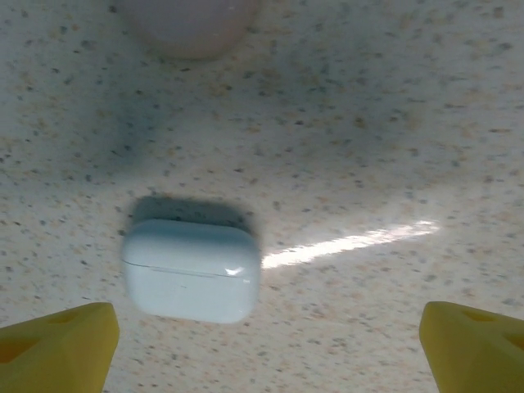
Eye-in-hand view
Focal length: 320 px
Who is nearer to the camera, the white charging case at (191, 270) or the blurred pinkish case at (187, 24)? blurred pinkish case
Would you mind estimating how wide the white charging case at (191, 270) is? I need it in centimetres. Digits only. 5.6
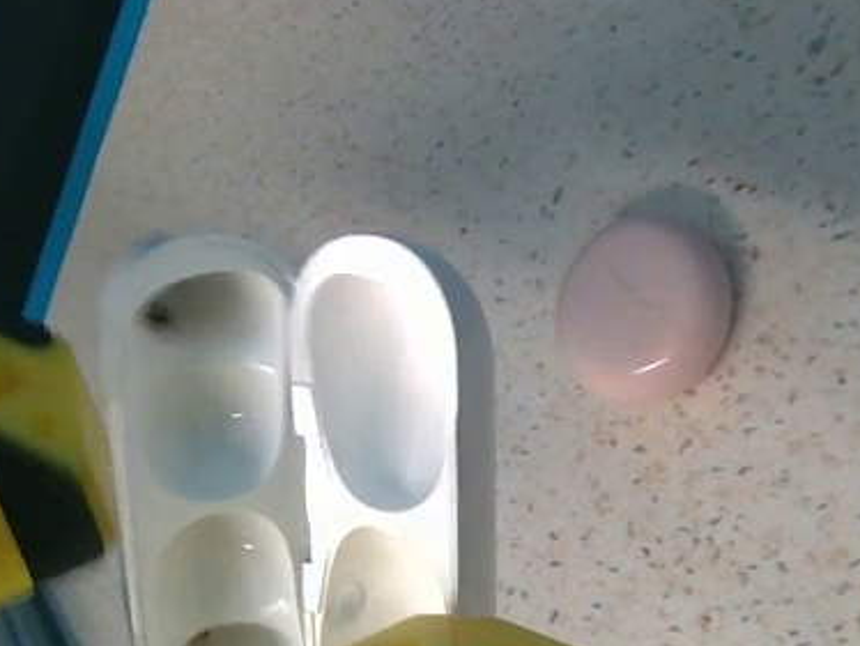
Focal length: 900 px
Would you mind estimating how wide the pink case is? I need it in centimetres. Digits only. 4.7
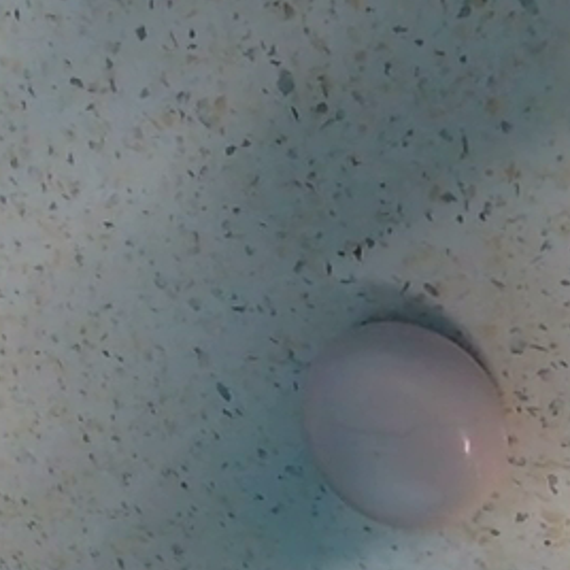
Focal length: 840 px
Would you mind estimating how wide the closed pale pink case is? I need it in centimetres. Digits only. 4.6
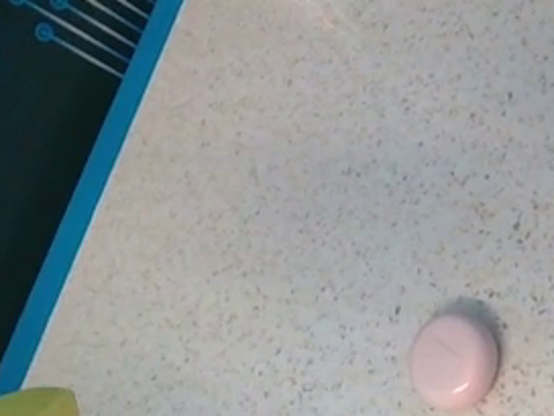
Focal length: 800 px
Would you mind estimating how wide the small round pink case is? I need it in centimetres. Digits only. 4.5
